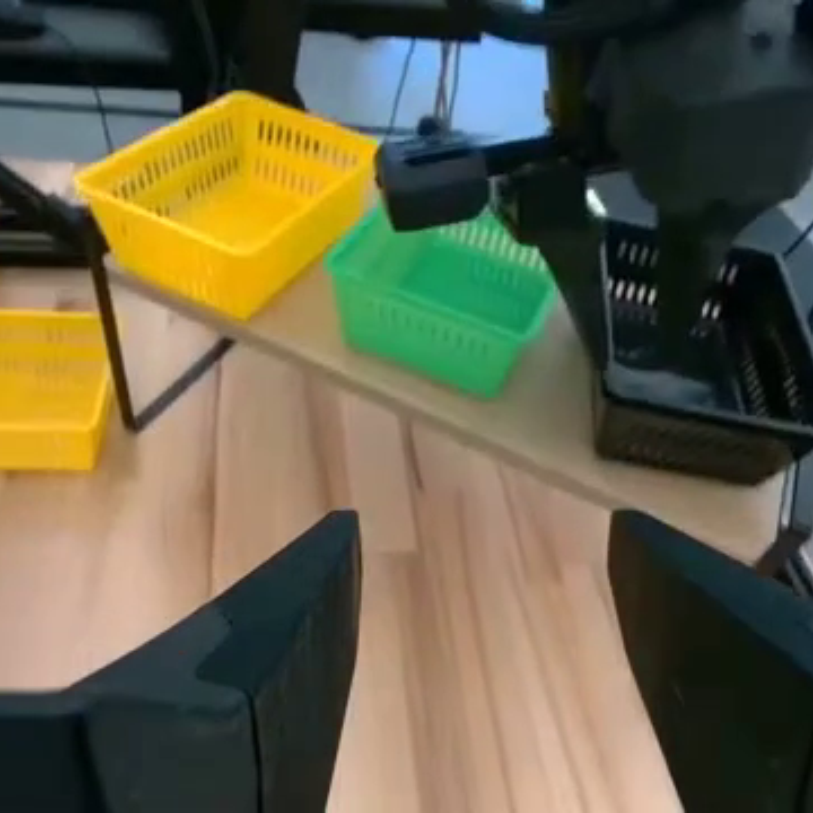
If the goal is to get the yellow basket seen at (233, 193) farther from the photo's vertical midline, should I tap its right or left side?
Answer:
right
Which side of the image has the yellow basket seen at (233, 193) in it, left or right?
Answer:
left
